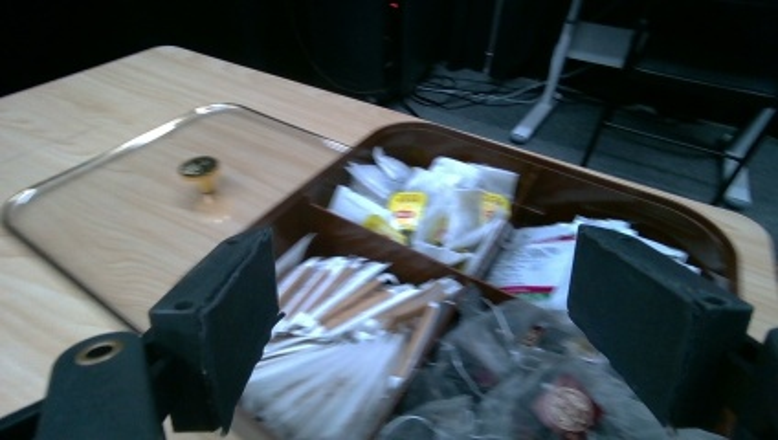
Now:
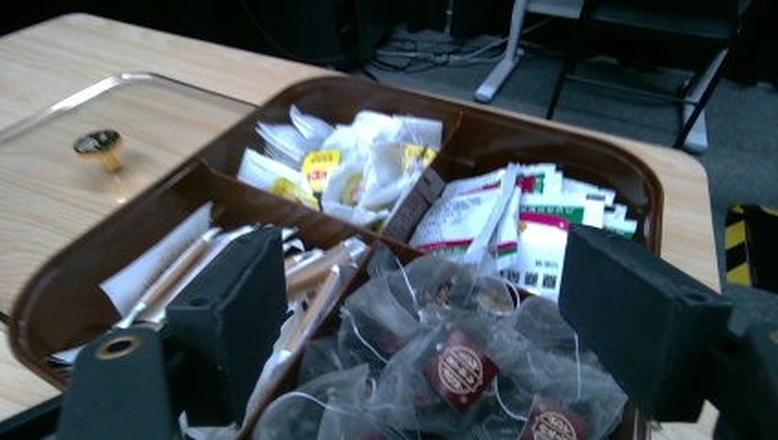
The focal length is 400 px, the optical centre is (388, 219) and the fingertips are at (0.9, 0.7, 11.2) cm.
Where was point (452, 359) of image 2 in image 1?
[560, 399]
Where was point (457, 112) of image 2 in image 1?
[530, 165]
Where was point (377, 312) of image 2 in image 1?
[474, 348]
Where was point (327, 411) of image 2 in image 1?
[436, 436]
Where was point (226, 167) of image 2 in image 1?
[319, 201]
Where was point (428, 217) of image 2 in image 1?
[503, 260]
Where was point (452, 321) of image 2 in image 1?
[551, 363]
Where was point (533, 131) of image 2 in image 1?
[601, 186]
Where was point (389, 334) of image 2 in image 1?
[485, 370]
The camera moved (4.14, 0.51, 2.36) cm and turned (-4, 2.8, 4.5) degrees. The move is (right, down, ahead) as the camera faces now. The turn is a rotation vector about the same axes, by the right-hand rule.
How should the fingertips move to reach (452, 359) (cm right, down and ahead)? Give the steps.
Same point in image 1: (560, 399)
Lens distortion: small
Without the rotation = (560, 399) rotated by (4, -2.8, -4.5) degrees = (545, 351)
Disparity in x = 545 - 452 = 93 px
Pixels from centre = 545 - 388 = 157 px
Depth = (focal length * move right - pixels from centre * move ahead) / disparity = (400 * 4.14 - 157 * 2.36) / 93 = (1656 - 370.52) / 93 = 1285.48 / 93 = 13.8 cm
Right of the camera = (x - centre x) * depth / focal length = (452 - 388) * 13.8 / 400 = 2.2 cm
Down from the camera = (y - centre y) * depth / focal length = (359 - 219) * 13.8 / 400 = 4.8 cm
From the fingertips = (right, down, depth) - fingertips = (2.2, 4.8, 13.8) - (0.9, 0.7, 11.2) = (1.3, 4.1, 2.6) cm
Between the fingers? no
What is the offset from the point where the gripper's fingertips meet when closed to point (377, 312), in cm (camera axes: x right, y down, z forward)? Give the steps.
Same point in image 1: (474, 348)
Lens distortion: small
Without the rotation = (474, 348) rotated by (4, -2.8, -4.5) degrees = (461, 311)
Disparity in x = 461 - 377 = 84 px
Pixels from centre = 461 - 388 = 73 px
Depth = (focal length * move right - pixels from centre * move ahead) / disparity = (400 * 4.14 - 73 * 2.36) / 84 = (1656 - 172.28) / 84 = 1483.72 / 84 = 17.7 cm
Right of the camera = (x - centre x) * depth / focal length = (377 - 388) * 17.7 / 400 = -0.5 cm
Down from the camera = (y - centre y) * depth / focal length = (312 - 219) * 17.7 / 400 = 4.1 cm
From the fingertips = (right, down, depth) - fingertips = (-0.5, 4.1, 17.7) - (0.9, 0.7, 11.2) = (-1.4, 3.4, 6.5) cm
Between the fingers? no
